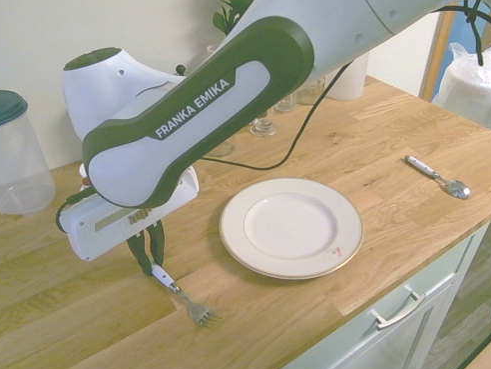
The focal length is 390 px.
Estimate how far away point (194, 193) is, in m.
0.620
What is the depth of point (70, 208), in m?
0.496
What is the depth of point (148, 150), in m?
0.351
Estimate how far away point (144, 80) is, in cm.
43.6
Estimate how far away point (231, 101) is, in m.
0.319
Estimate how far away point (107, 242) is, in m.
0.537
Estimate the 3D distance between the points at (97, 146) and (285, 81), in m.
0.184
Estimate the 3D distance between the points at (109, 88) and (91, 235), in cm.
20.1
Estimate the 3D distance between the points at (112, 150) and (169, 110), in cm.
7.0
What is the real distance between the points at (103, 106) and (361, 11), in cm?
29.3
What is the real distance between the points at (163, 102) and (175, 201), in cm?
28.8
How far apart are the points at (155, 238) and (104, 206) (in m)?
0.118
